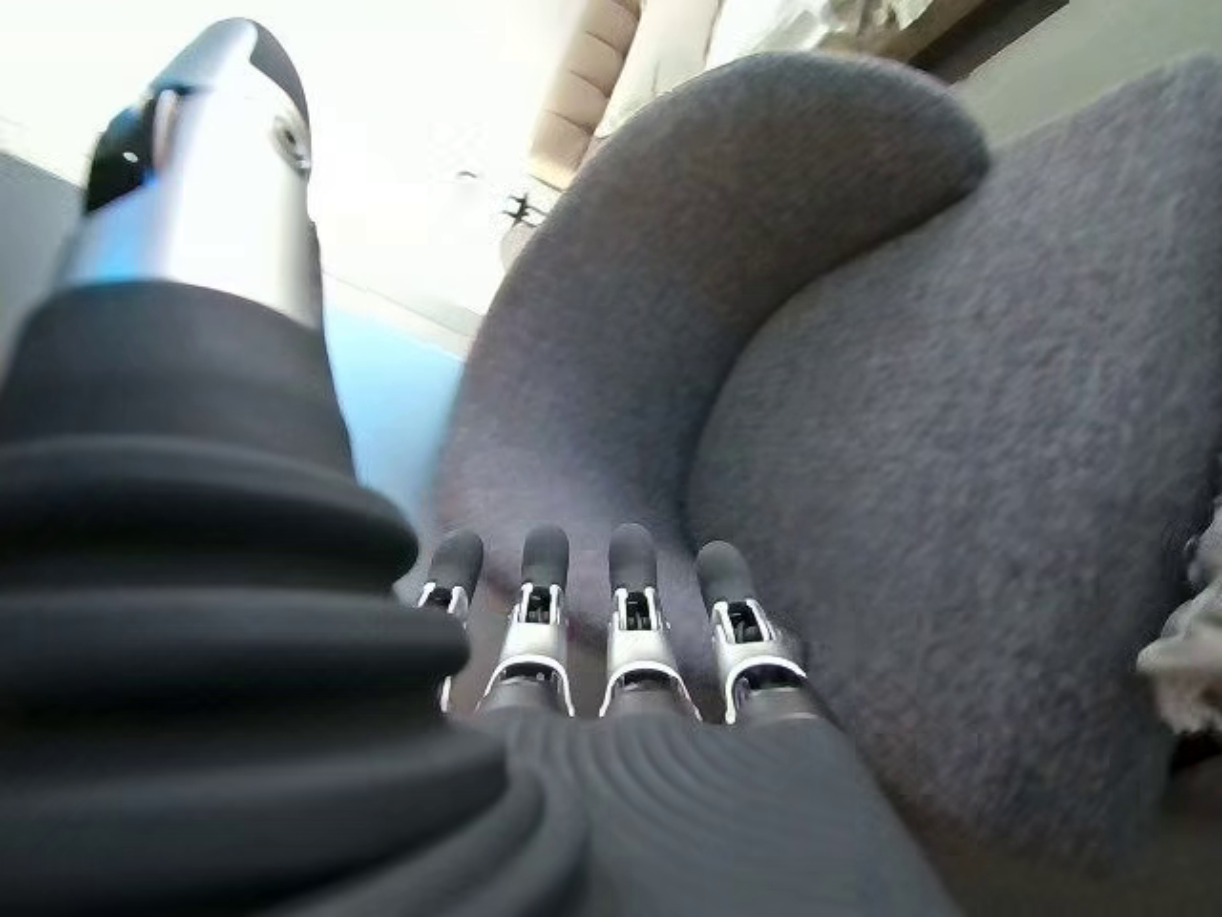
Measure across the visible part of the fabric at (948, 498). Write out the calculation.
Real span ≈ 54.9 cm
Opposite edges: (900, 795), (1005, 152)
Span in pixels = sqrt((1005 - 900)^2 + (795 - 152)^2) = 652 px
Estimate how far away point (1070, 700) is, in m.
0.35
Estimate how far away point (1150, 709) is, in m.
0.36
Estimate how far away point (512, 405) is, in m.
0.87
